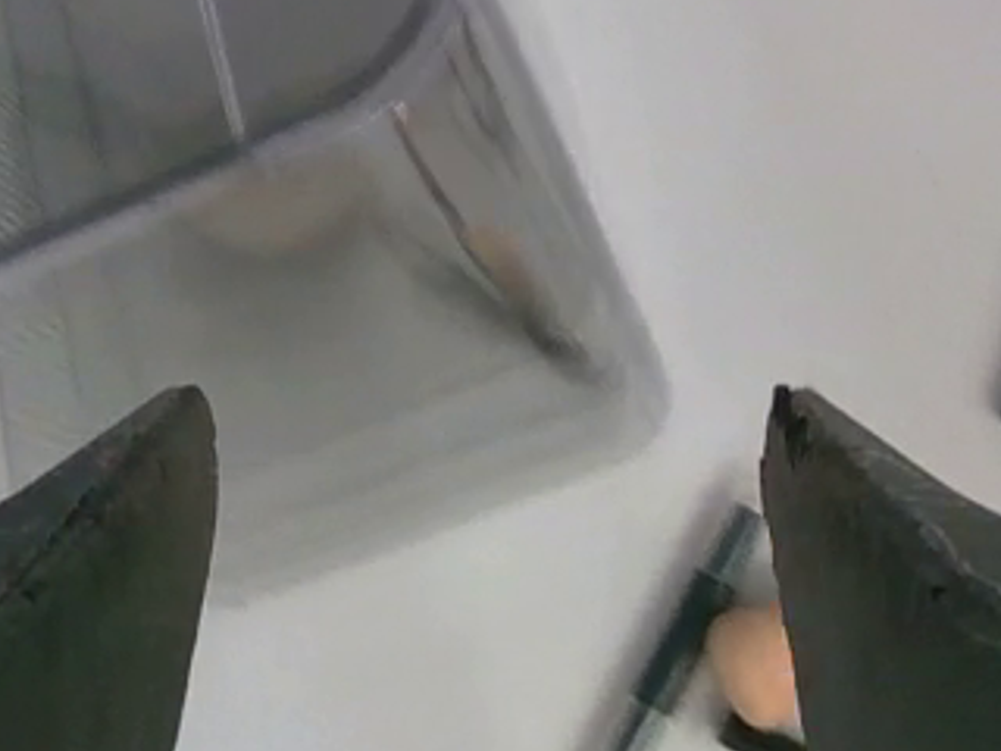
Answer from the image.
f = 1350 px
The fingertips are 34.6 cm off the work surface.
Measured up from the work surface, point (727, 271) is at 0.0 cm.
